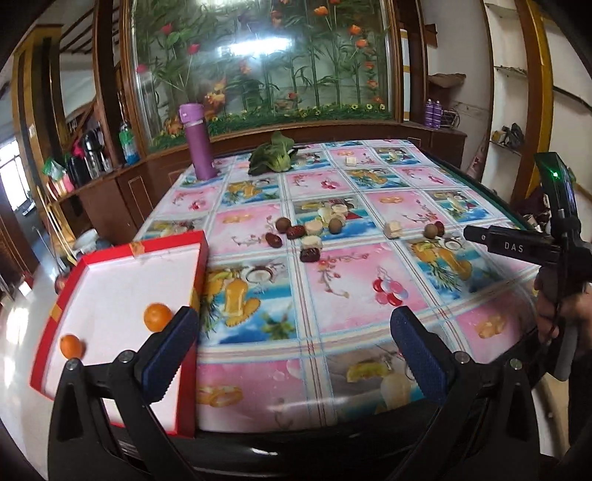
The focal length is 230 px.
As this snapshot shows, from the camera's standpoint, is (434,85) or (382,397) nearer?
(382,397)

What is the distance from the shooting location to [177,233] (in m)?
0.376

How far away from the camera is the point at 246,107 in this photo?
1248 millimetres

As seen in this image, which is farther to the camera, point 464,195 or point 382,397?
point 464,195

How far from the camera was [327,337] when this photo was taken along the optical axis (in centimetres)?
19.9

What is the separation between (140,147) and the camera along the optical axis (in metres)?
1.154

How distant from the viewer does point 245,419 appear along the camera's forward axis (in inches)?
5.45

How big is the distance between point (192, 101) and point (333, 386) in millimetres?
1540

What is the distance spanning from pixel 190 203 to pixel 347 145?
50.5 centimetres

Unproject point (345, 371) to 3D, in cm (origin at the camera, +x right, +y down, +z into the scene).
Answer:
(4.3, 10.8, 16.7)

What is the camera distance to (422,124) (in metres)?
1.332

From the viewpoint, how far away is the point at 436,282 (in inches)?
9.27

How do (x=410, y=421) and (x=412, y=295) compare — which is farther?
(x=412, y=295)

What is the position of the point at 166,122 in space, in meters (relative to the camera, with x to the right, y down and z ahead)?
(-0.831, -0.796, 1.166)

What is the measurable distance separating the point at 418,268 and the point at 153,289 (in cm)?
34.1

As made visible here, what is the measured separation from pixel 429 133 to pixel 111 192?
2198 mm

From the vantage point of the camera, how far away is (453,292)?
0.217 meters
